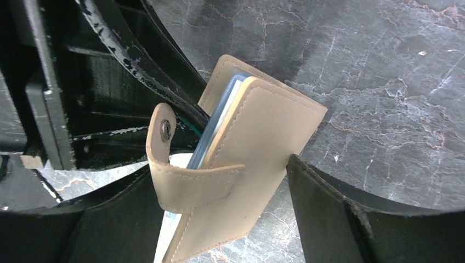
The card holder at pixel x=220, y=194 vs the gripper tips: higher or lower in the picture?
Lower
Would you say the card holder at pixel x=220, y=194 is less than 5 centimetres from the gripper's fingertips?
Yep
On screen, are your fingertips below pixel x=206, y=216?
Nope
